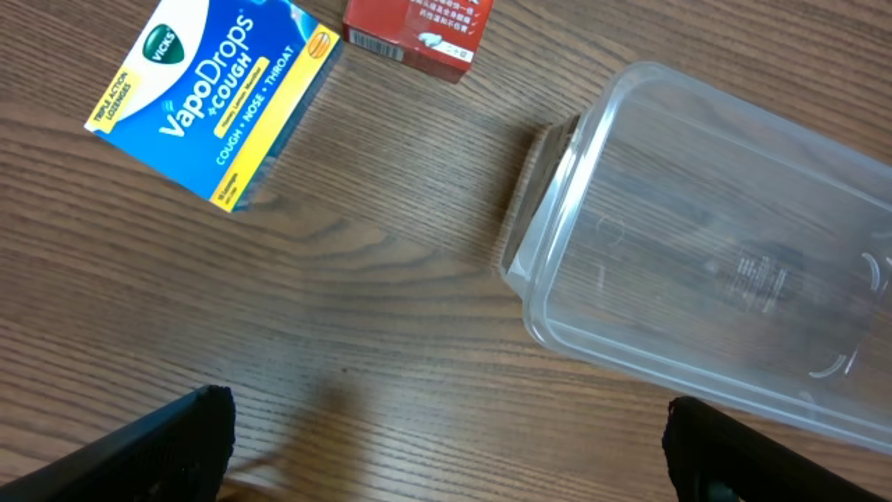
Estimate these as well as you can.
the red box seen at [423, 32] vert. offset from the gripper axis, wrist cam: Up: 7 cm.
the red box seen at [423, 32] left or right of hand: Left.
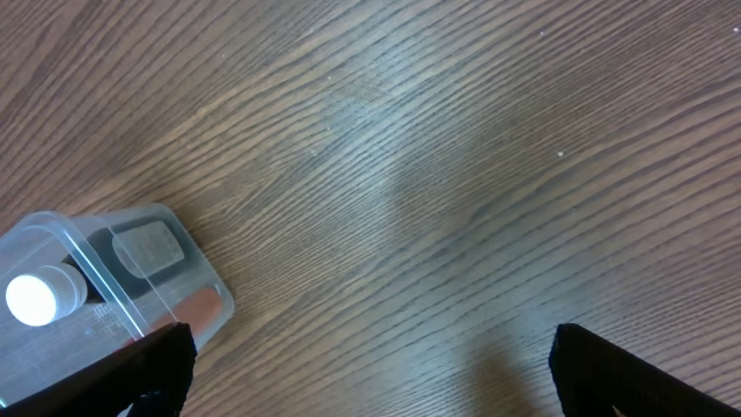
the white cap seen at [48, 291] left or right of hand: Left.
